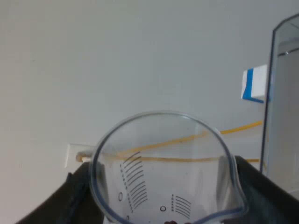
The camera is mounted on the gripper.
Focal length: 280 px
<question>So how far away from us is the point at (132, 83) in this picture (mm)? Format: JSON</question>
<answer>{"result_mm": 953}</answer>
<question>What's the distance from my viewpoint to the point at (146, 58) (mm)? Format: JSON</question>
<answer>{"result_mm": 965}</answer>
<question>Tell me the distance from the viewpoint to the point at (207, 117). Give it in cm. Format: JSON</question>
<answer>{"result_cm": 89.2}</answer>
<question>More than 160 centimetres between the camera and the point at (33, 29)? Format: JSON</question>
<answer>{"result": false}</answer>
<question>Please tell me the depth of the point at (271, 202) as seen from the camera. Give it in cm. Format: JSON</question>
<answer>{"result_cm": 8.1}</answer>
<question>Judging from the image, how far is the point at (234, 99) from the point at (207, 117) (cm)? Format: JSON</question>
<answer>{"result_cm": 10.6}</answer>
